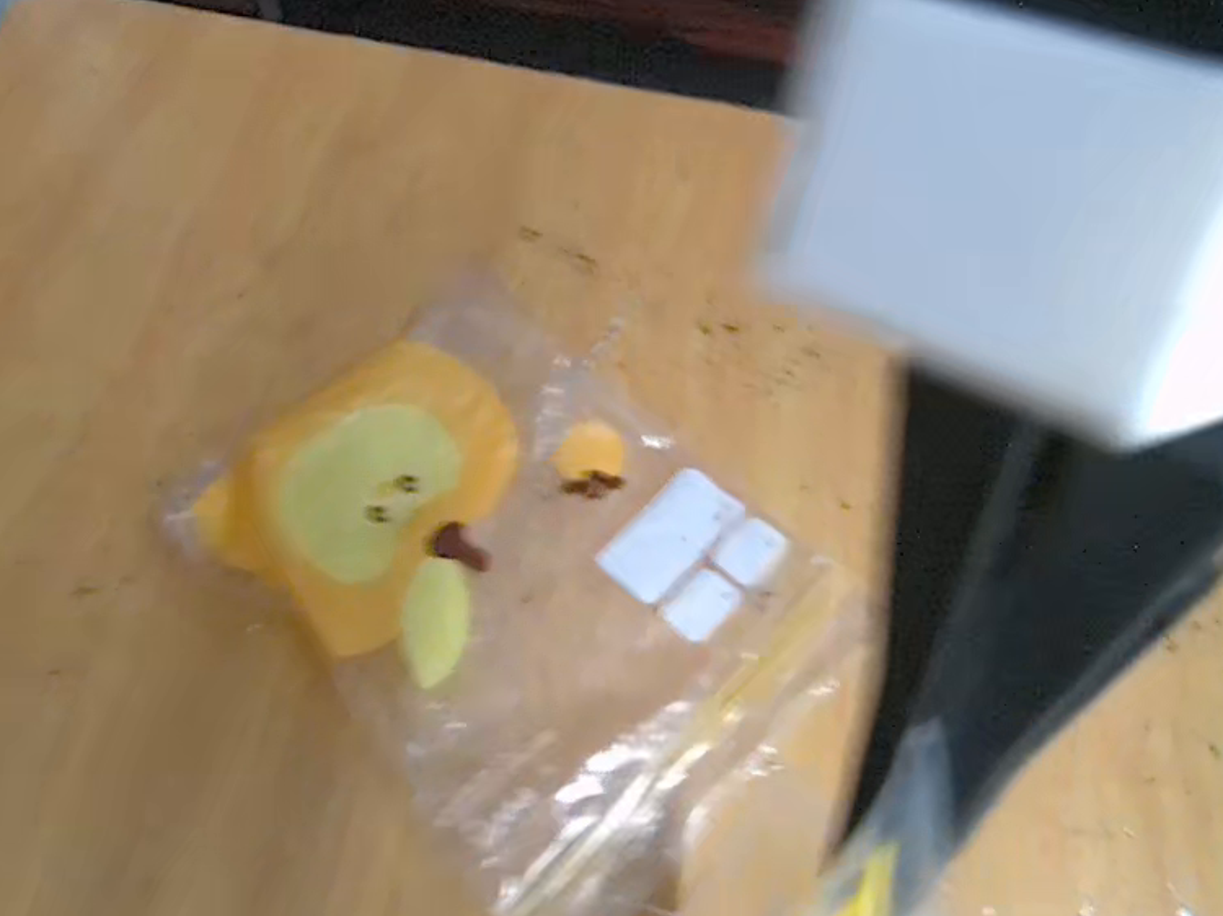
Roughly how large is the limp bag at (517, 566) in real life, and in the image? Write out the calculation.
Actual size ≈ 19.5 cm
Edge pixels: (354, 369), (708, 796)
Apparent size = √((708 - 354)² + (796 - 369)²) = 555 px
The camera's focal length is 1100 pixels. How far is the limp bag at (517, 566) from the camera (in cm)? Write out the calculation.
Distance from the camera = focal length · actual size / apparent size = 1100 · 19.5 / 555 = 38.6 cm
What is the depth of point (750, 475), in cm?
44.1
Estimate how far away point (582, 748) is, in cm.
37.3
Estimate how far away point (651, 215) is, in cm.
51.8
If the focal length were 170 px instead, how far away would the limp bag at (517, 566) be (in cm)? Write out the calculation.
Distance from the camera = focal length · actual size / apparent size = 170 · 19.5 / 555 = 6.0 cm
